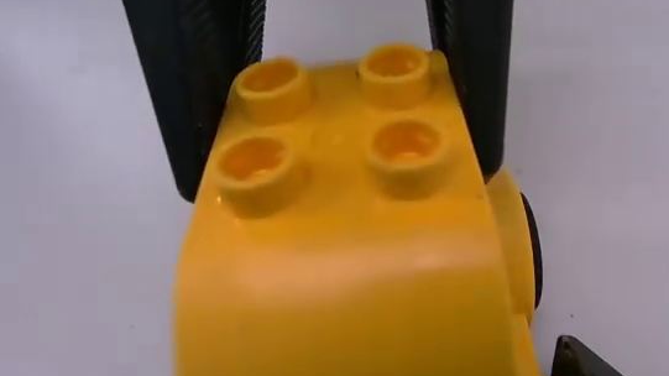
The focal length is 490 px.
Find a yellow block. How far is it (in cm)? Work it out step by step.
Position in the image: (343, 333)
Opposite edges: (178, 274), (501, 245)
Size in pixels = sqrt((501 - 178)^2 + (274 - 245)^2) = 324 px
True size: about 3.3 cm
Distance from the camera = focal length * true size / size in pixels = 490 * 3.3 / 324 = 5.0 cm
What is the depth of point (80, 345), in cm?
11.4
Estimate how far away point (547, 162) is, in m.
0.141
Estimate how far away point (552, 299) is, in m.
0.113
